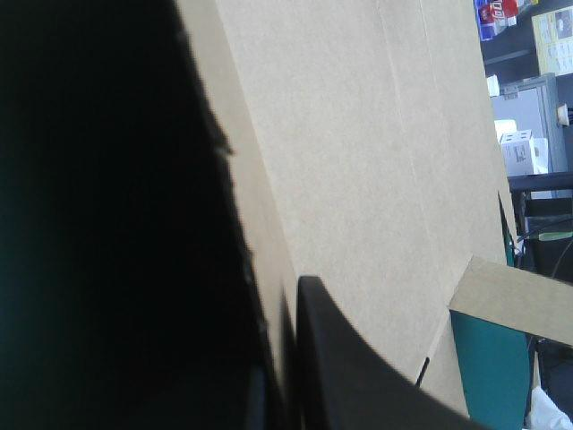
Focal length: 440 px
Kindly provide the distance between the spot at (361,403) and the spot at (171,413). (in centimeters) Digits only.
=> 2.7
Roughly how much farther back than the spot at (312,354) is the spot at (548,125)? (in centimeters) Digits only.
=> 268.1
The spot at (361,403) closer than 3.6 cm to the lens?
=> No.
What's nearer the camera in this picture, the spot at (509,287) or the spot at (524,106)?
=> spot at (509,287)
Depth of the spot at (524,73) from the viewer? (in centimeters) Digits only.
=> 290.3
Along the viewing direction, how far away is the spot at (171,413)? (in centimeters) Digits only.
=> 6.2
